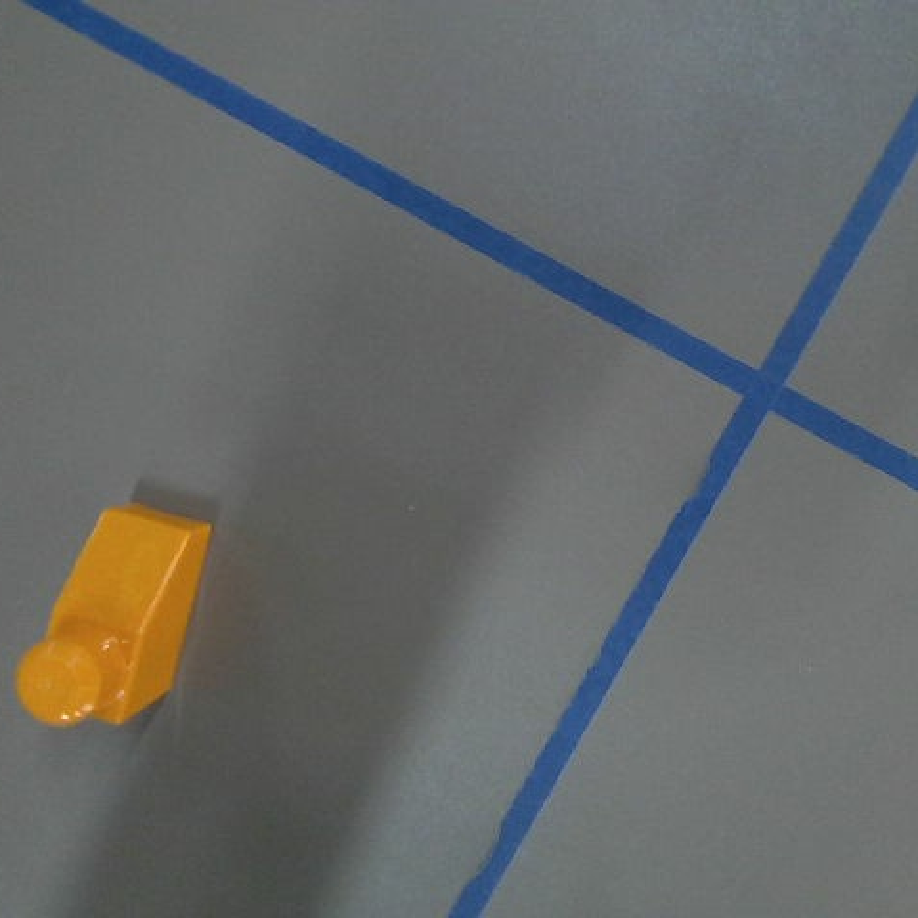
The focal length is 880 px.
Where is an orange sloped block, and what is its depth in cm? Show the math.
Location: (111, 620)
Edges: (85, 720), (139, 504)
Span in pixels = √((139 - 85)² + (720 - 504)²) = 223 px
Actual span ≈ 7.4 cm
Distance = focal length · actual span / span in pixels = 880 · 7.4 / 223 = 29.2 cm
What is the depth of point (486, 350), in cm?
31.4
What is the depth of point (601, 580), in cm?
31.7
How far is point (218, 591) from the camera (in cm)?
32.3
